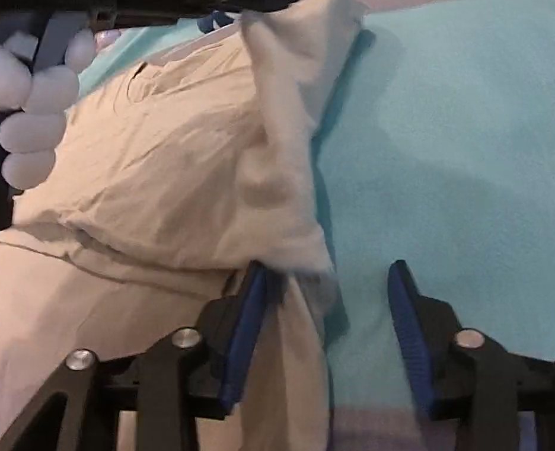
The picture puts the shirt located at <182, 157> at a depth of 8.3 inches.
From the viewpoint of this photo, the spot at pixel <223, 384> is 3.0 inches away.
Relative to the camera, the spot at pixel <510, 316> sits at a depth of 3.6 inches.
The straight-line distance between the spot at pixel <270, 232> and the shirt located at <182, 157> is 4.0 inches.
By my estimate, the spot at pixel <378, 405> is 3.9 inches from the camera.
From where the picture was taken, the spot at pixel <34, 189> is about 13.0 inches away.
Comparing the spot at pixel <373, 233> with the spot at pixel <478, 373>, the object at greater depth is the spot at pixel <373, 233>.
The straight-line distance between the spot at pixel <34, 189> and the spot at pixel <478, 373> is 16.1 inches.
